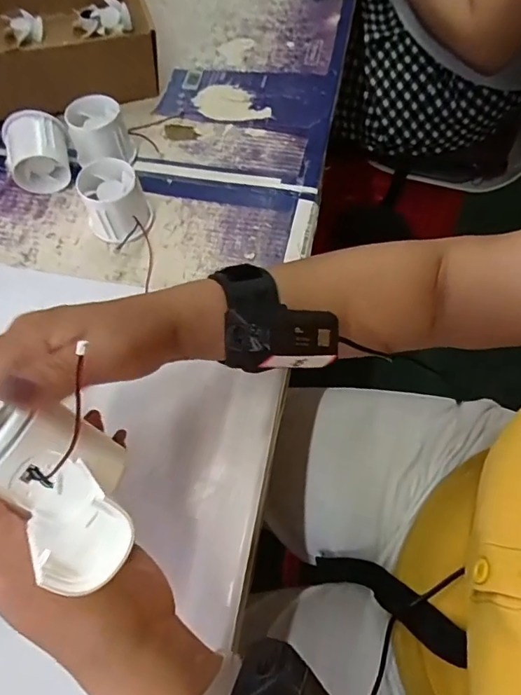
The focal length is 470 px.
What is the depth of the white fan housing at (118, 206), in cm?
41.8
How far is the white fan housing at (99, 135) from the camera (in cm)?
45.2
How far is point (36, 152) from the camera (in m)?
0.417
